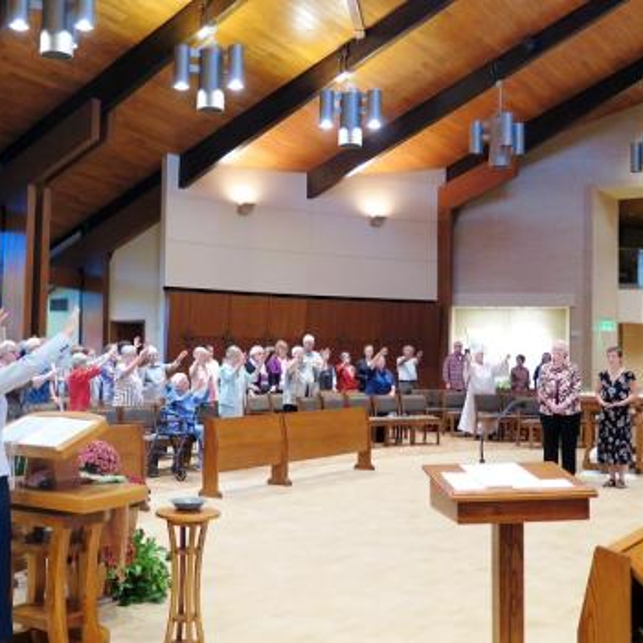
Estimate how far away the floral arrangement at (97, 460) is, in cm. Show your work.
Opposite edges: (78, 458), (119, 458)
Real size ≈ 18.3 cm
Apparent size = 119 - 78 = 41 px
Focal length ≈ 950 px
Depth = focal length * real size / apparent size = 950 * 18.3 / 41 = 424.0 cm
